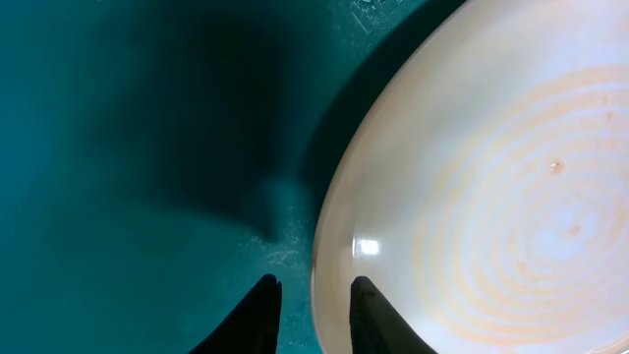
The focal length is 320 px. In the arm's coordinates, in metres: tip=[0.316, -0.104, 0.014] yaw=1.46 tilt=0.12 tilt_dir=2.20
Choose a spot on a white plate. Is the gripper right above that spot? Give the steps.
White plate: pixel (491, 197)
Going straight down, the gripper lands at: (310, 267)
Error right in the image ≈ 0.059 m
Error up in the image ≈ 0.024 m
Image right, in the arm's axes = (cos(yaw), sin(yaw)) = (cos(1.46), sin(1.46)) = (0.111, 0.994)
Image up, in the arm's axes = (-sin(yaw), cos(yaw)) = (-0.994, 0.111)
Move = error right × image right + error up × image up = 0.059 × (0.111, 0.994) + 0.024 × (-0.994, 0.111) = (-0.017, 0.061) m
Goal = tip + move = (0.316, -0.104) + (-0.017, 0.061) = (0.299, -0.043) m
Length of the move = √((-0.017)² + 0.061²) = 0.063 m
Lined up (within 0.02 m)? 0.063 ≥ 0.02, so no
